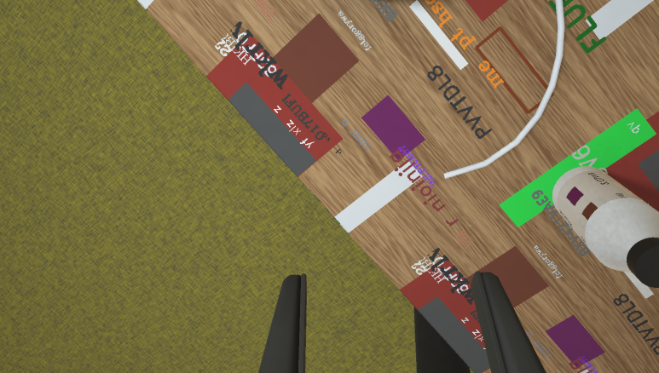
Q1. Estimate depth: the bottle at (618, 226).
1: 0.08 m
2: 0.70 m
3: 0.17 m
4: 0.35 m
A1. 4

Q2. Is the point at (0, 350) at a shallower depth than the point at (324, 137)?
1: Yes
2: No
A2. 2

Q3. So how far away from us is the point at (469, 139) in this picture?
1: 0.22 m
2: 0.45 m
A3. 2

Q4. Estimate the camera's range to the point at (261, 336).
1: 1.36 m
2: 0.81 m
A4. 1

